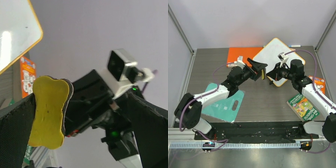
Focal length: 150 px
Distance between end-effector fingertips and the yellow bone-shaped eraser at (48, 112)? In centimeters, please.
Answer:
roughly 3.8 centimetres
